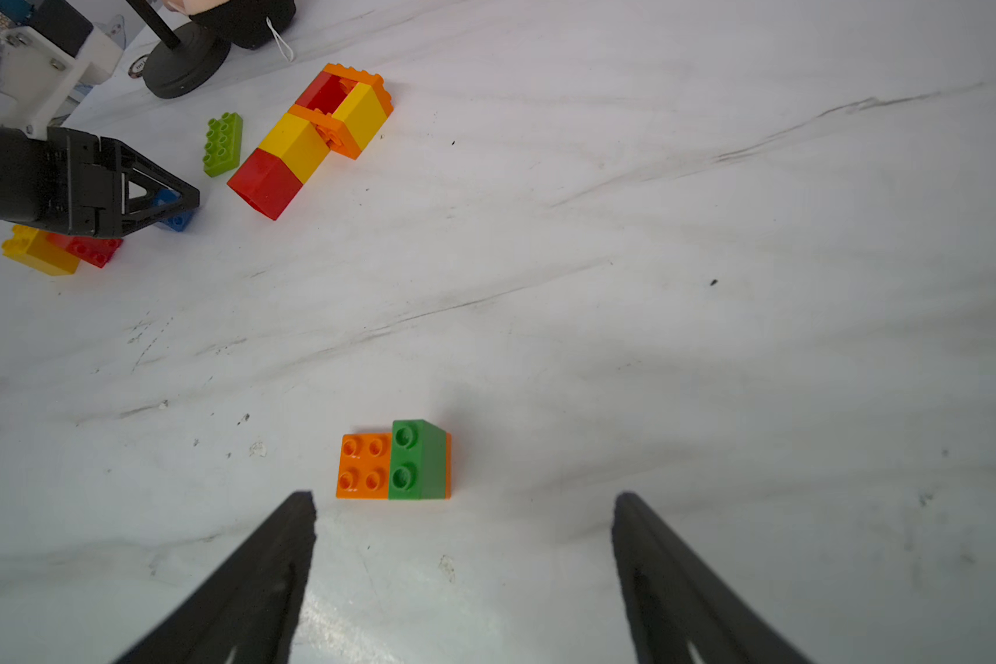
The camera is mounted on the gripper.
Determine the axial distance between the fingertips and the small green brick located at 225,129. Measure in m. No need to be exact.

About 0.34 m

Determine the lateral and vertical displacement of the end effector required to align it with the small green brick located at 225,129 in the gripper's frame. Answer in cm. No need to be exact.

Left by 23 cm, up by 6 cm

